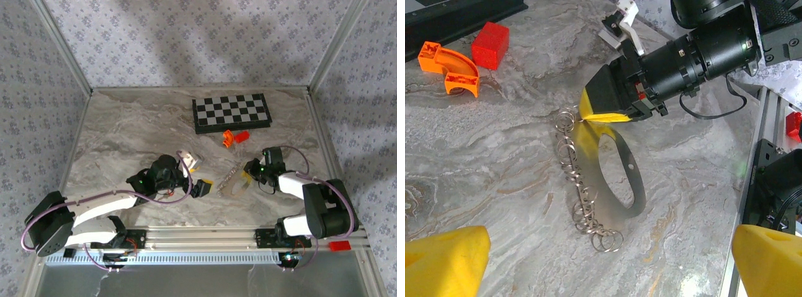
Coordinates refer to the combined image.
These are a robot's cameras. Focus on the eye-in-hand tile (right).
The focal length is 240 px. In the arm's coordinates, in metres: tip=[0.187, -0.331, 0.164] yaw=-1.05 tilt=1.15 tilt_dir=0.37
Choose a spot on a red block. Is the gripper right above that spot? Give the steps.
Red block: pixel (490, 44)
Going straight down, the gripper lands at: (552, 295)
Error right in the image ≈ -0.123 m
Error up in the image ≈ 0.261 m
Image right, in the arm's axes = (cos(yaw), sin(yaw)) = (cos(-1.05), sin(-1.05)) = (0.498, -0.867)
Image up, in the arm's axes = (-sin(yaw), cos(yaw)) = (0.867, 0.498)
Move = error right · image right + error up · image up = -0.123 · (0.498, -0.867) + 0.261 · (0.867, 0.498) = (0.165, 0.237) m
New position = tip + move = (0.187, -0.331) + (0.165, 0.237) = (0.352, -0.094) m
Length of the move = √(0.165² + 0.237²) = 0.289 m
Lined up (within 0.02 m)? 0.289 ≥ 0.02, so no
